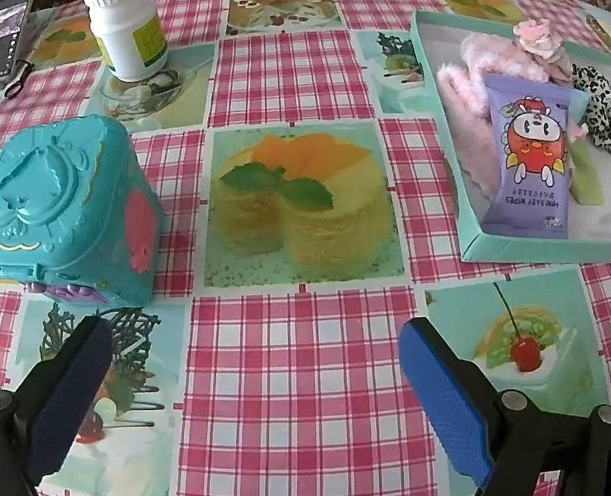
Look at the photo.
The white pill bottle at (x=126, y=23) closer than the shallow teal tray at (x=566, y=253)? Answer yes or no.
no
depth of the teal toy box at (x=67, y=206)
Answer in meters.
0.13 m
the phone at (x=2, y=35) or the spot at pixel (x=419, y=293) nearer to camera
the spot at pixel (x=419, y=293)
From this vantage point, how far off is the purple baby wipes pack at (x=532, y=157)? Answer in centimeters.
19 cm
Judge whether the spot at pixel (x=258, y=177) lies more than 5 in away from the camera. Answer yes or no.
yes
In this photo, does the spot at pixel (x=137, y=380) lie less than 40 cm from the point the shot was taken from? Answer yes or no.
yes
